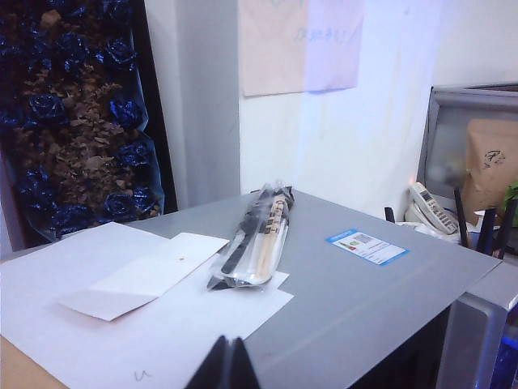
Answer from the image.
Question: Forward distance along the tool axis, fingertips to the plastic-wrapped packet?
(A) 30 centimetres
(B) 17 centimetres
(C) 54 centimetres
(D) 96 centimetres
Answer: (B) 17 centimetres

